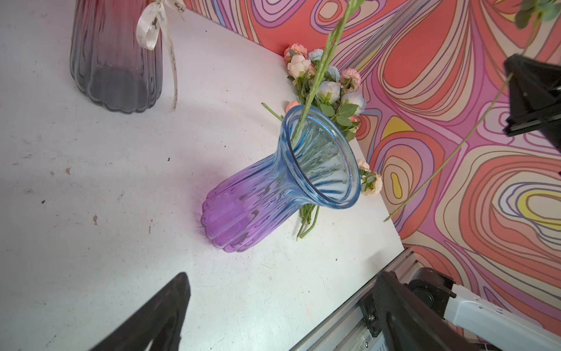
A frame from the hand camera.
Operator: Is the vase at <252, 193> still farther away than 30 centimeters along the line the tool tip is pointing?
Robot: No.
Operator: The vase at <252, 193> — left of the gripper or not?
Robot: Yes.
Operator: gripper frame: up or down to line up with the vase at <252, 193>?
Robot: Down.
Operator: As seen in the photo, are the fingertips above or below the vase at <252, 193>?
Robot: Below.
